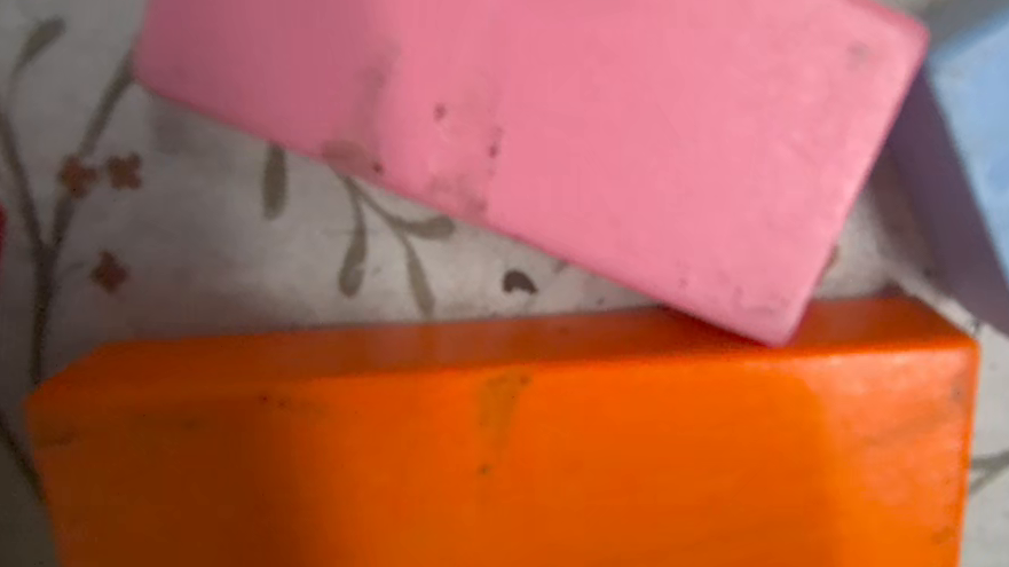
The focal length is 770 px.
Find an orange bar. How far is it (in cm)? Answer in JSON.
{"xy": [578, 479], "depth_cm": 7.3}
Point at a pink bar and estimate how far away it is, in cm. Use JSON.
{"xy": [426, 1], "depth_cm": 6.3}
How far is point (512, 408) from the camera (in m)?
0.07
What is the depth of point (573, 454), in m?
0.07
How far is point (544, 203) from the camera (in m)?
0.07
